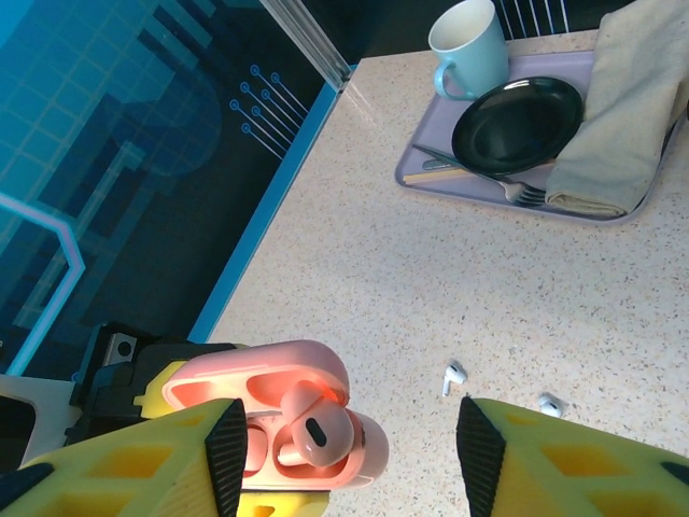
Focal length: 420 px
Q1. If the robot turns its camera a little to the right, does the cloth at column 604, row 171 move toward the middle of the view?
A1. yes

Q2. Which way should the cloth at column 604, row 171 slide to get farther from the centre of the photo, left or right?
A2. right

